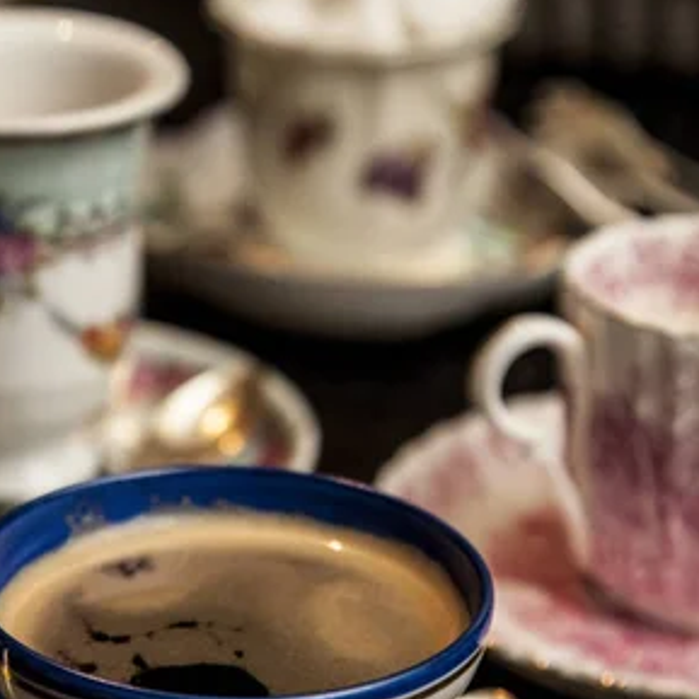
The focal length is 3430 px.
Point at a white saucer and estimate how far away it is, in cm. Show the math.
Location: (313, 293)
Opposite edges: (148, 211), (545, 293)
Size in the image = √((545 − 148)² + (293 − 211)²) = 405 px
True size ≈ 10.7 cm
Distance = focal length × true size / size in the image = 3430 × 10.7 / 405 = 90.6 cm
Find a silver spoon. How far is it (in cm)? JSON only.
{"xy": [630, 156], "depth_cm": 99.4}
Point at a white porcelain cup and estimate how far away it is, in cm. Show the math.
Location: (364, 146)
Opposite edges: (247, 141), (480, 151)
Size in the image = √((480 − 247)² + (151 − 141)²) = 233 px
True size ≈ 6.2 cm
Distance = focal length × true size / size in the image = 3430 × 6.2 / 233 = 91.3 cm
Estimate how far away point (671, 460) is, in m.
0.74
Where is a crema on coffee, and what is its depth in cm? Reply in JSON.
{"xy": [235, 603], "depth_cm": 65.7}
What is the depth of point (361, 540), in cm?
67.1
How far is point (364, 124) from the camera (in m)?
0.90
